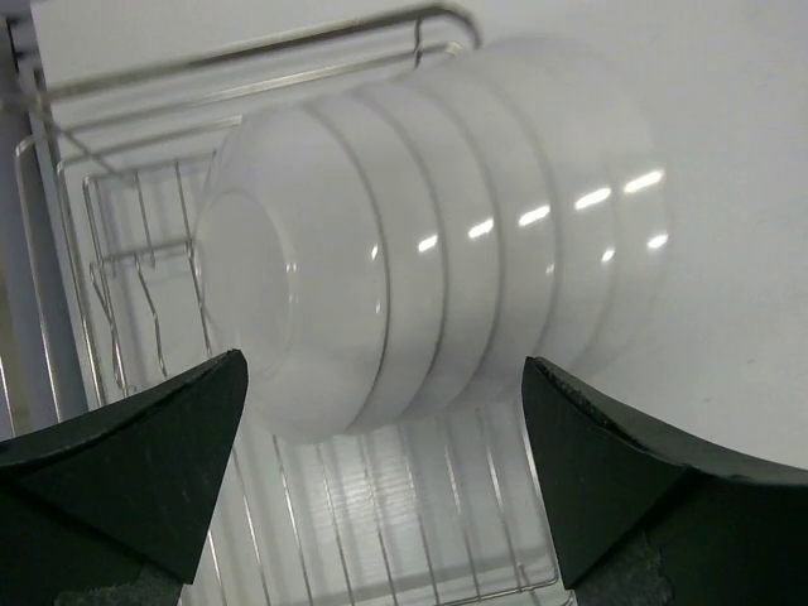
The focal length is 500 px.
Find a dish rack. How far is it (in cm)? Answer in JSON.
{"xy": [417, 511], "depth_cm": 37.6}
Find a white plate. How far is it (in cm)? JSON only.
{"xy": [291, 253], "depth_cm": 24.4}
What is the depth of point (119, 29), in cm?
40.1
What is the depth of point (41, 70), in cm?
39.9
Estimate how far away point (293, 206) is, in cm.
24.2
